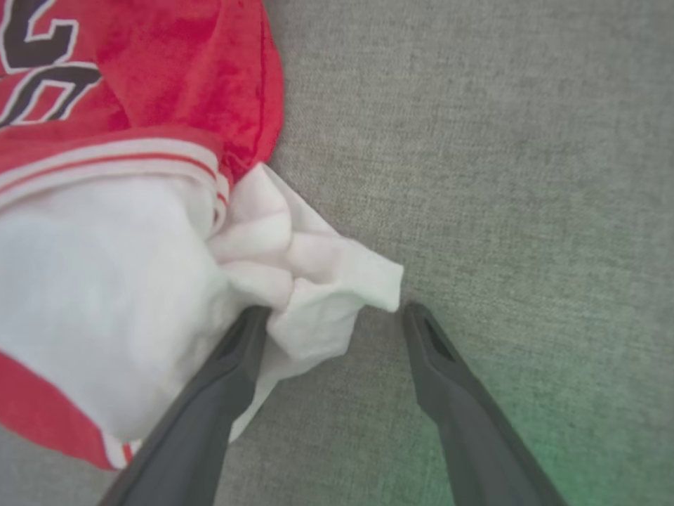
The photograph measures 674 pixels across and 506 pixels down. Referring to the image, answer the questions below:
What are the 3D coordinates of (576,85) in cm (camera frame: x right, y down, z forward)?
(6.8, -4.7, 10.0)

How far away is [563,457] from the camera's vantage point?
0.081 meters

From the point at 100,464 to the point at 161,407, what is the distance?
0.055m

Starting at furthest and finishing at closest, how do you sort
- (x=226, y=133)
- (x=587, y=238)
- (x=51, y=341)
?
(x=226, y=133) > (x=587, y=238) > (x=51, y=341)

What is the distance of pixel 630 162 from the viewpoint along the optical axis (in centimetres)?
9.2

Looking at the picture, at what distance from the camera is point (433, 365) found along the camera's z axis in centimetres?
7.7

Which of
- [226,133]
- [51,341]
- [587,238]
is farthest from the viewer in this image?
[226,133]

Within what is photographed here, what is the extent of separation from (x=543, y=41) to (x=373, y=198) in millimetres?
68

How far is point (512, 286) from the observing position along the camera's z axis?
0.092 metres

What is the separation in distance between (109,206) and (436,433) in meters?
0.097

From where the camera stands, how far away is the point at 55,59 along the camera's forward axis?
14.1 cm

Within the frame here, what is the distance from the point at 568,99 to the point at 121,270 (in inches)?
4.86

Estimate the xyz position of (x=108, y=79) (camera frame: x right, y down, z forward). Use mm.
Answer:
(-77, -58, 117)

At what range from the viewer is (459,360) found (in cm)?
7.9

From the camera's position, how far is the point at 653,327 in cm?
8.2

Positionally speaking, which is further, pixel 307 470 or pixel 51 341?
pixel 307 470

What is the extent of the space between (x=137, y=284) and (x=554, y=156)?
11.0 cm

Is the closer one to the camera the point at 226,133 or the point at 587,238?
the point at 587,238

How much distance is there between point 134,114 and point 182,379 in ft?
0.289

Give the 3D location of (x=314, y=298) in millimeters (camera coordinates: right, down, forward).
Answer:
(-5, 11, 85)

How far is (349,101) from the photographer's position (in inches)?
4.53

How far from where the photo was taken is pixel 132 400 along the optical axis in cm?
7.2

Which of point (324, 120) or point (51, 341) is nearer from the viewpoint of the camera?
point (51, 341)
